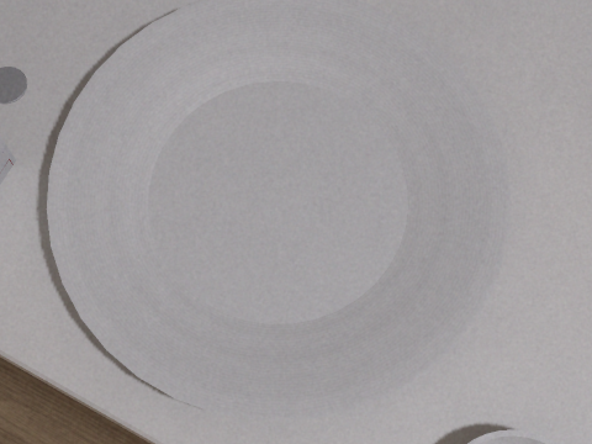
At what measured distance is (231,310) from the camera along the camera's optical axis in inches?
21.21

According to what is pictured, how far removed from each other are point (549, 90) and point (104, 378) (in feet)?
0.993

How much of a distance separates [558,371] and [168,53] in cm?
28.0

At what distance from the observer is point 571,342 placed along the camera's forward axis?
21.25 inches

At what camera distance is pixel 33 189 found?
1.853 ft

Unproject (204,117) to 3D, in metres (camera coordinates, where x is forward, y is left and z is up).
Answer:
(0.577, 0.053, 0.060)

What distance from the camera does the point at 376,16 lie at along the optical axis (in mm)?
582

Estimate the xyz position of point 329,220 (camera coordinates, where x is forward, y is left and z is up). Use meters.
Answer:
(0.557, -0.019, 0.001)

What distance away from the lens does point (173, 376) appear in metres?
0.512

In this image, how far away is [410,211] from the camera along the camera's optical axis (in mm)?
558

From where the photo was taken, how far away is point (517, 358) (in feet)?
1.760

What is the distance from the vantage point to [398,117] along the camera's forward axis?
57.4 centimetres
